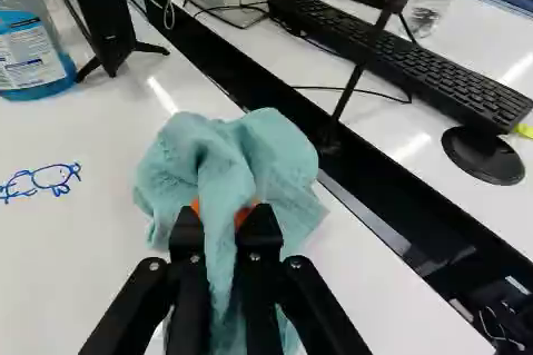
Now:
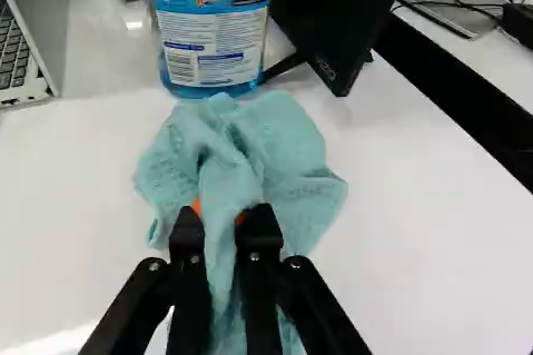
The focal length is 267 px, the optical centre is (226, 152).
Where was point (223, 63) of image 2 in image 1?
[26, 68]
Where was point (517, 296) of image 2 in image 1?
hidden
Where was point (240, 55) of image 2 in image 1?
[39, 60]
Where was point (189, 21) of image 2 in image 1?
out of view
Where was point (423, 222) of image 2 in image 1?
hidden
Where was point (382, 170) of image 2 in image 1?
[151, 121]
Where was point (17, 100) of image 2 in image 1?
out of view
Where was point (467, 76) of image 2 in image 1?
[235, 53]
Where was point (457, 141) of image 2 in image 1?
[211, 95]
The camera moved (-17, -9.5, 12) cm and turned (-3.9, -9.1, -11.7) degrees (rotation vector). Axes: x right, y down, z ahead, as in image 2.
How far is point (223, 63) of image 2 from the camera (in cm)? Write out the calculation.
In image 1: (26, 68)
Lens distortion: small
Corrected for the turn = (26, 68) rotated by (3.9, 9.1, 11.7) degrees = (102, 24)
Parallax in x = 102 - 223 = -121 px
Pixels from centre = 102 - 226 = -124 px
Depth = (focal length · move right - pixels from centre · move ahead) / parallax = (267 · (-17) - (-124) · 12) / (-121) = (-4539 - (-1488)) / (-121) = -3051 / (-121) = 25.2 cm
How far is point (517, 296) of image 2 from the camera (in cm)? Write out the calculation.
In image 1: hidden, so can't triangulate
Depth by eye ≈ 17.9 cm
